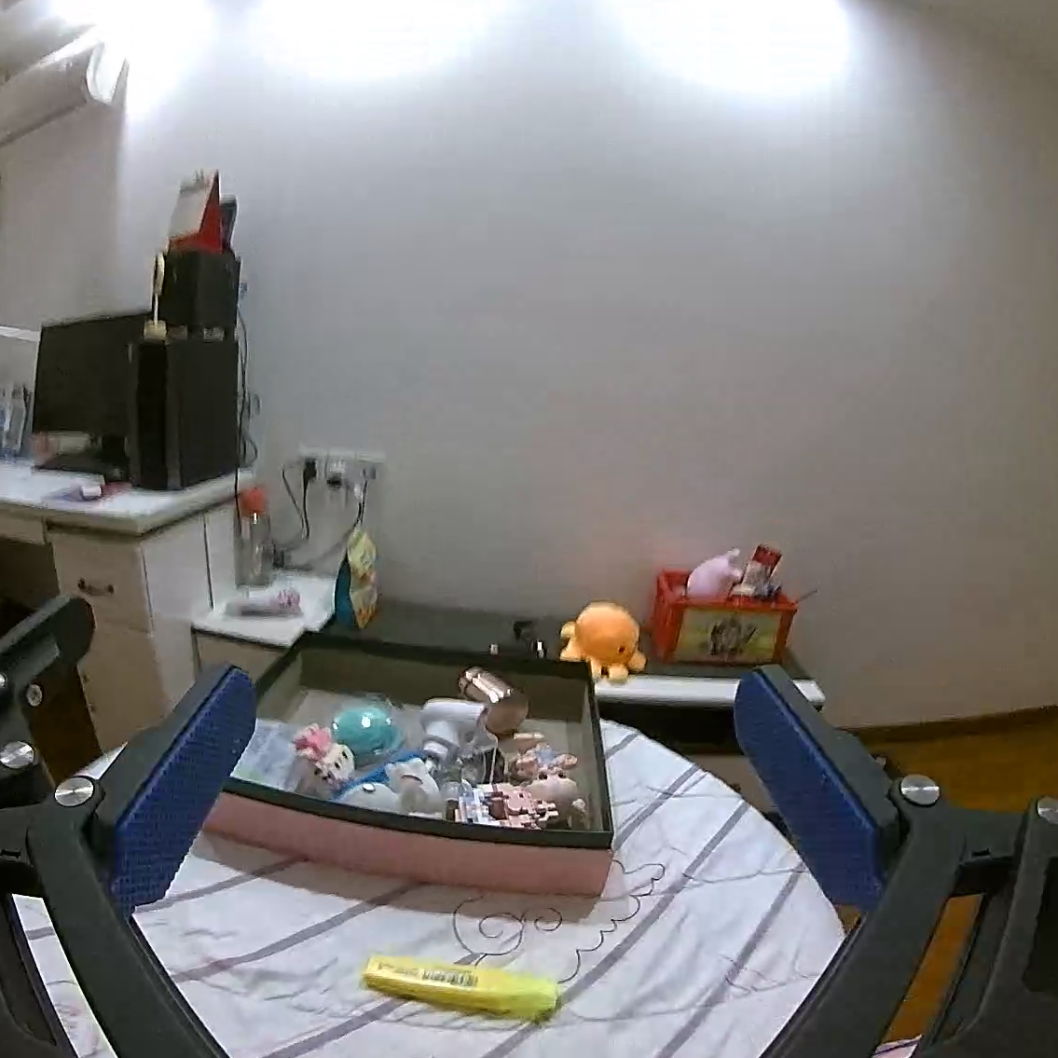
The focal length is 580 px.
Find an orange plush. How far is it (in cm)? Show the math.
Position in the image: (603, 635)
Endpoints: (603, 602), (603, 674)
Apparent size = 674 - 602 = 72 px
Real size ≈ 15.8 cm
Distance = focal length × real size / apparent size = 580 × 15.8 / 72 = 127.3 cm
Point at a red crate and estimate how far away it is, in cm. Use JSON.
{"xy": [737, 631], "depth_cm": 123.8}
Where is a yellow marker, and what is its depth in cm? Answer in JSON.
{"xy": [474, 988], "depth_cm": 21.9}
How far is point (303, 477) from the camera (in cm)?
148.8
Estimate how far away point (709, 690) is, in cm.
114.1
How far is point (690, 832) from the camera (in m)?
0.351
